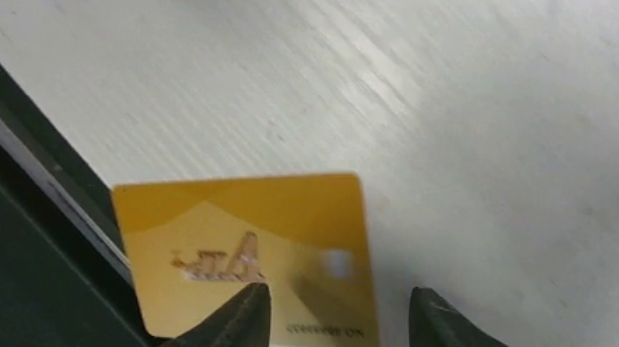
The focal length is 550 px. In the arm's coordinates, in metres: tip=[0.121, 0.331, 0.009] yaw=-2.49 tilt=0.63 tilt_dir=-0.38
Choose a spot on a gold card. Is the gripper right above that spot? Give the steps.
Gold card: at (202, 239)
Spot straight below the gripper: (350, 283)
Offset right in the image ≈ -0.049 m
Offset up in the image ≈ 0.007 m
Image right, in the arm's axes = (cos(yaw), sin(yaw)) = (cos(-2.49), sin(-2.49)) = (-0.795, -0.606)
Image up, in the arm's axes = (-sin(yaw), cos(yaw)) = (0.606, -0.795)
Move = offset right × image right + offset up × image up = -0.049 × (-0.795, -0.606) + 0.007 × (0.606, -0.795) = (0.043, 0.024) m
New position = tip + move = (0.121, 0.331) + (0.043, 0.024) = (0.164, 0.355) m
Length of the move = √(0.043² + 0.024²) = 0.049 m
Lined up (within 0.02 m)? 0.049 ≥ 0.02, so no
